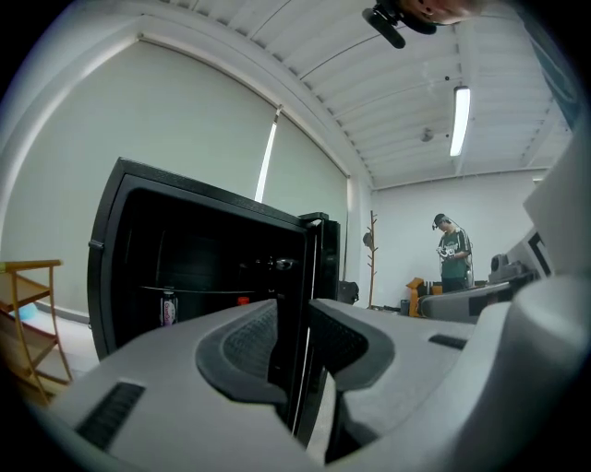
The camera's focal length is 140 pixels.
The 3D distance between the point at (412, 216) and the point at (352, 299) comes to 7.4 feet.
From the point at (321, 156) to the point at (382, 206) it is 6.6 feet.
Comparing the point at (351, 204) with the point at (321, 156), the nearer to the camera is the point at (321, 156).
